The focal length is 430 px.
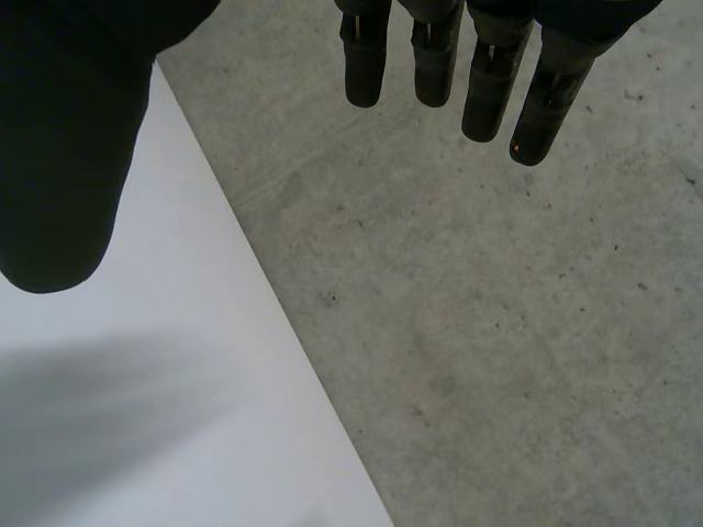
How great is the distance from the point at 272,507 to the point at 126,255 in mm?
254

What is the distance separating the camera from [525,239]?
590mm

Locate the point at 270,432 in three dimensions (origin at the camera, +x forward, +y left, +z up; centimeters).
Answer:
(43.7, 7.8, -17.4)

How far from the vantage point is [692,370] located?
53.3 centimetres

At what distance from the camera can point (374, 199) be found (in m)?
0.64

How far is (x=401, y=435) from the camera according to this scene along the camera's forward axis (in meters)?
0.61

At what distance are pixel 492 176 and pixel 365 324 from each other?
0.912ft

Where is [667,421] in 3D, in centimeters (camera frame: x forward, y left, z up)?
(53.5, -39.9, -20.1)

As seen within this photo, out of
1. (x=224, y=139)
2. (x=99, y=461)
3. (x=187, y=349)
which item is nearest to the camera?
(x=99, y=461)

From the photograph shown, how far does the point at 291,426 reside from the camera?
48.5cm

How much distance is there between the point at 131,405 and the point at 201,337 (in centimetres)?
12.4

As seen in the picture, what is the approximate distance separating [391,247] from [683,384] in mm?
407

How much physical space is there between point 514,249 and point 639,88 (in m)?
0.27

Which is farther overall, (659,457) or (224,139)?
(224,139)

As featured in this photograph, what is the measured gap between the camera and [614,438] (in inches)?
21.56

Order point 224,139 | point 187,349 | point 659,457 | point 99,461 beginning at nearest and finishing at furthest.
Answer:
point 99,461
point 187,349
point 659,457
point 224,139

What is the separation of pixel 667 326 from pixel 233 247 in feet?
1.90

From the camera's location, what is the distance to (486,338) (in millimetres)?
593

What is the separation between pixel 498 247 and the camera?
59.8cm

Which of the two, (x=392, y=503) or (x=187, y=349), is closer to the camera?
(x=187, y=349)

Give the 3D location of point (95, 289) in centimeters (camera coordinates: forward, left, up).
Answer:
(32.0, 18.8, -2.2)

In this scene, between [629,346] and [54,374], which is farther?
[629,346]

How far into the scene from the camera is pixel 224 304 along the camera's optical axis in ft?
1.62
